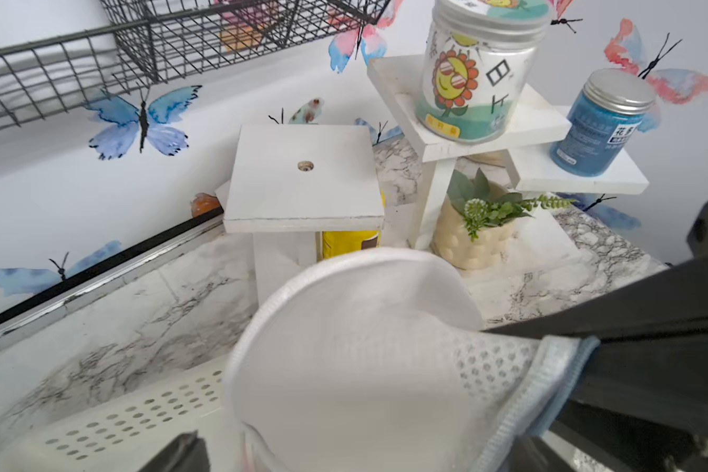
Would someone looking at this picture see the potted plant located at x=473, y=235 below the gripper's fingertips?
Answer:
no
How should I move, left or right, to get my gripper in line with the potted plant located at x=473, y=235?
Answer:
right
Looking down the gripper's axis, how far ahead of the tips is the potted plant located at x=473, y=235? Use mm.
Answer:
331
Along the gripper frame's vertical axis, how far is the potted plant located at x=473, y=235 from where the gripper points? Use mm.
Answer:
91 down
